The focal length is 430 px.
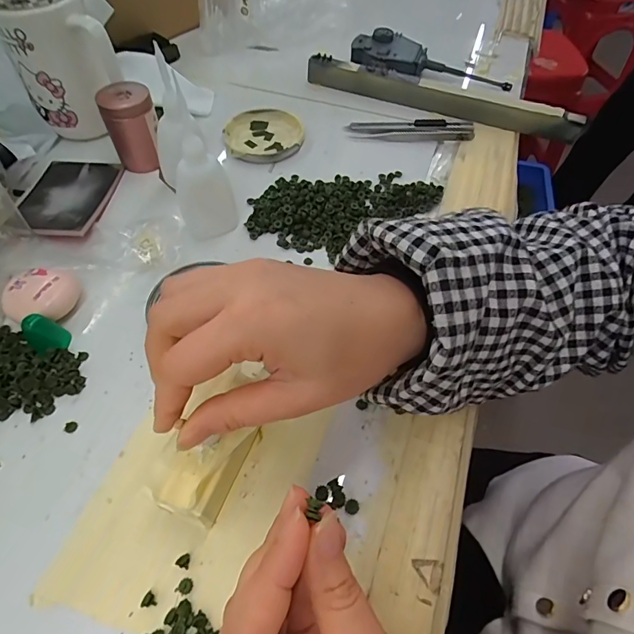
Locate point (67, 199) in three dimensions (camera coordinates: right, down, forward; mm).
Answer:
(-216, -101, 369)

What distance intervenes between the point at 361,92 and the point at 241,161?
17.8 centimetres

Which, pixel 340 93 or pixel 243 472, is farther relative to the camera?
pixel 340 93

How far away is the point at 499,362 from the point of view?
0.235m

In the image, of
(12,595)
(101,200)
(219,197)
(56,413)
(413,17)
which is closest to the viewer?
(12,595)

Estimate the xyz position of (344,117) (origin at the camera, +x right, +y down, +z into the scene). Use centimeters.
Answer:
(2.9, -21.5, 46.1)

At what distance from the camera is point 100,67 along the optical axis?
37.5cm

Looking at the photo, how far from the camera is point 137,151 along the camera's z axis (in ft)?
1.297

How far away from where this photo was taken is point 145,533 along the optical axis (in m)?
0.234

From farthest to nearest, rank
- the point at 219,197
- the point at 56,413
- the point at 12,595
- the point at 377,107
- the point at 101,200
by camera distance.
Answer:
the point at 377,107 → the point at 101,200 → the point at 219,197 → the point at 56,413 → the point at 12,595

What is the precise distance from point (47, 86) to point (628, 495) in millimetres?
532

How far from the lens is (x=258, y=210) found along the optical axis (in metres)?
0.373

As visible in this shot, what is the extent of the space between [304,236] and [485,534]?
28.3 centimetres

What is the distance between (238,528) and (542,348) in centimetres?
19.6

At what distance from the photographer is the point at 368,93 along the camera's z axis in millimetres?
487

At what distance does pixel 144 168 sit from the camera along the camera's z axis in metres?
0.408

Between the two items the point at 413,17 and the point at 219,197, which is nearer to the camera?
the point at 219,197

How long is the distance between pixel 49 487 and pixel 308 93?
45.7cm

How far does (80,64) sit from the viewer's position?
373mm

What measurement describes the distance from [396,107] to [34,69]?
351 millimetres

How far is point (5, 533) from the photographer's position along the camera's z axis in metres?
0.235

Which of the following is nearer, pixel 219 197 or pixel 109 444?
pixel 109 444

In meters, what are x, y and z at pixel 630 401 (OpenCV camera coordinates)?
(0.323, 0.087, 0.440)
